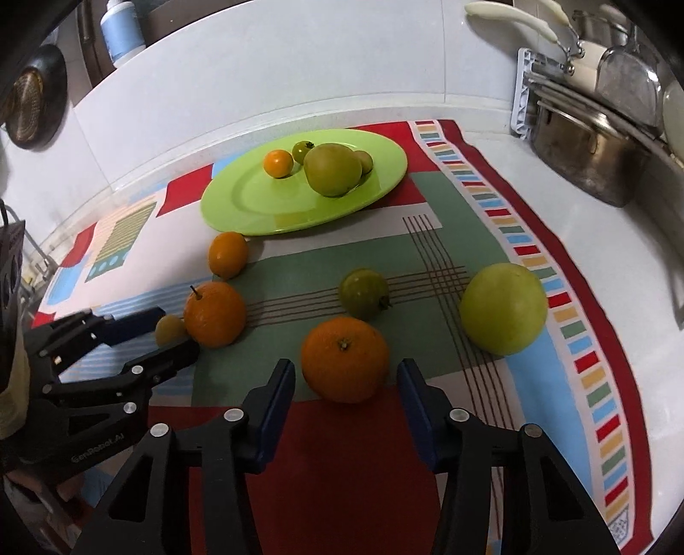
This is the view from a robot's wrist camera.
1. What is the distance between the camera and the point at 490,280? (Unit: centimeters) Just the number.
11.5
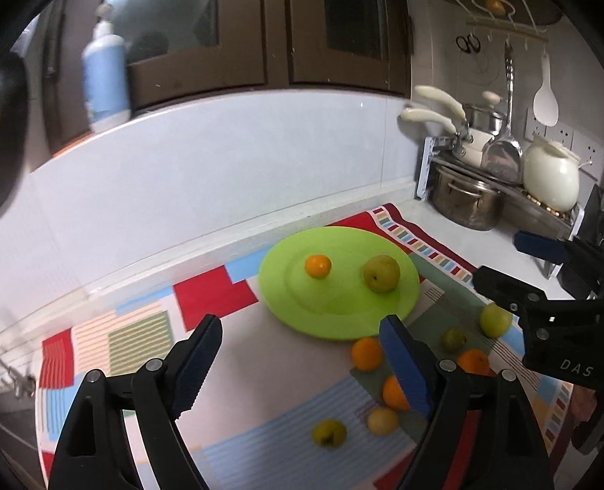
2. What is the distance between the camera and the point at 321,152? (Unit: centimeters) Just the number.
36.6
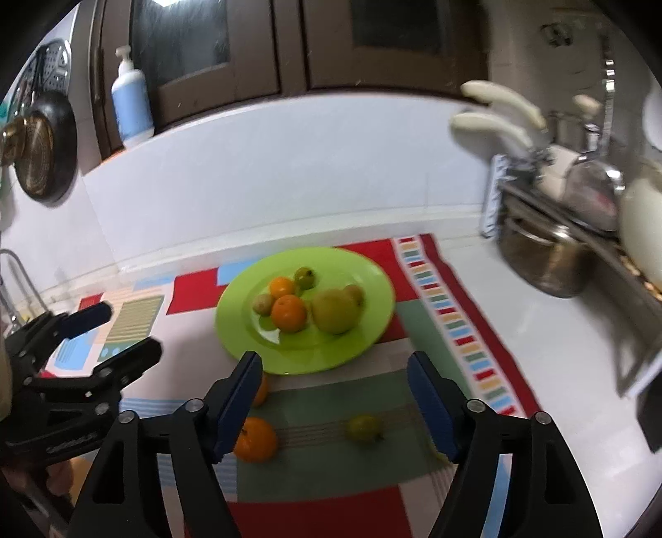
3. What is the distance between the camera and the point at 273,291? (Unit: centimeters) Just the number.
30.8
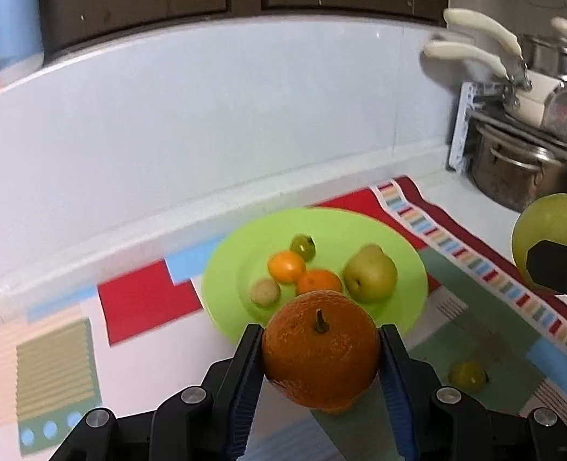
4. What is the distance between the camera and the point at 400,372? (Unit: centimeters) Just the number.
8.3
